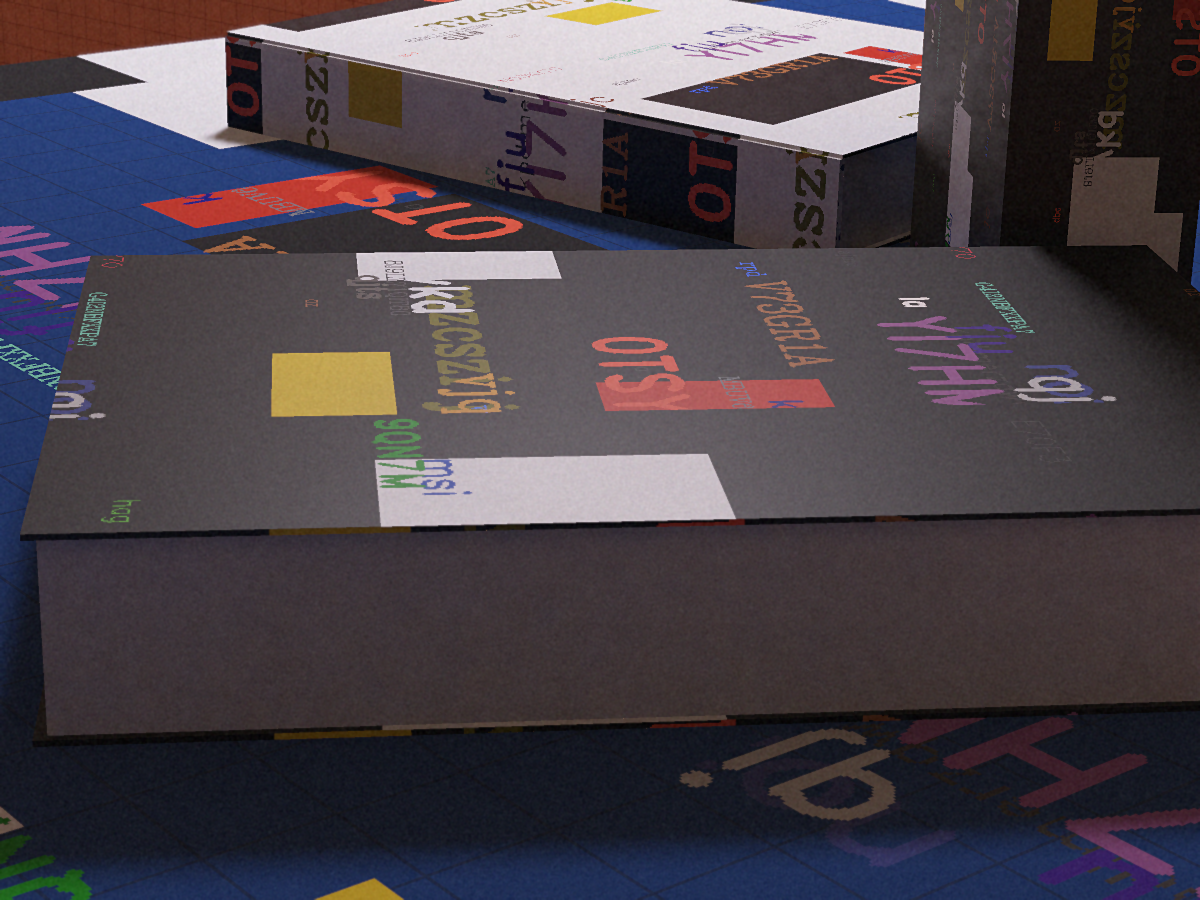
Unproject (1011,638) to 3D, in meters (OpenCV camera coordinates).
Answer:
(0.061, 0.028, 0.384)

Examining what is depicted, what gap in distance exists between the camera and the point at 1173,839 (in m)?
0.35

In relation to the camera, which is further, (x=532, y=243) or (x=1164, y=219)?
(x=532, y=243)

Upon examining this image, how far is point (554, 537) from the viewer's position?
370mm

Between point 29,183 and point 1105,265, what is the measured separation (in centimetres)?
29.8

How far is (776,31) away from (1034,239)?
227 mm

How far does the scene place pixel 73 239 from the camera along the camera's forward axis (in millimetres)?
619

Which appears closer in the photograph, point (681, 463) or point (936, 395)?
point (681, 463)

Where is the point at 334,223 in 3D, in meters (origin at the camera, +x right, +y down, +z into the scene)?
(-0.065, -0.056, 0.638)

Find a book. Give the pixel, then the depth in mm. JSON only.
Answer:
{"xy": [611, 108], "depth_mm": 643}

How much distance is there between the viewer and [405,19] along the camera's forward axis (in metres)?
0.74

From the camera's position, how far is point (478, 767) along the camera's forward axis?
0.37 m

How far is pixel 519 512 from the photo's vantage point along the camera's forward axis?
1.219 ft

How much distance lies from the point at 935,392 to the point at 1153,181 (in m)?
0.13

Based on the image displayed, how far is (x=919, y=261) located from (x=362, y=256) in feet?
0.35

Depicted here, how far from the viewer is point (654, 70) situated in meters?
0.69

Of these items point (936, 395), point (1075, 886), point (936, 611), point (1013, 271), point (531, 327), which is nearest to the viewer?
point (1075, 886)

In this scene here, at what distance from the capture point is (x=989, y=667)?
0.39 meters
